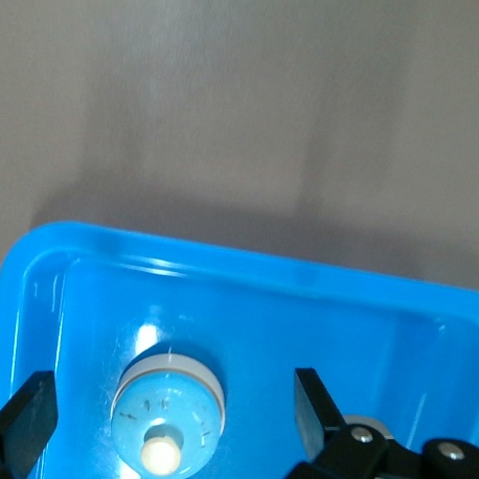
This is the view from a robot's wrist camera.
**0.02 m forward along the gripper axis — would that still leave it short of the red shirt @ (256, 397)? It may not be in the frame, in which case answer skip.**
skip

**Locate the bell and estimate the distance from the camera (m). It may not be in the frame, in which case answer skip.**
(166, 420), 0.20 m

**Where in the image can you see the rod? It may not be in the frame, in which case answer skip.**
skip

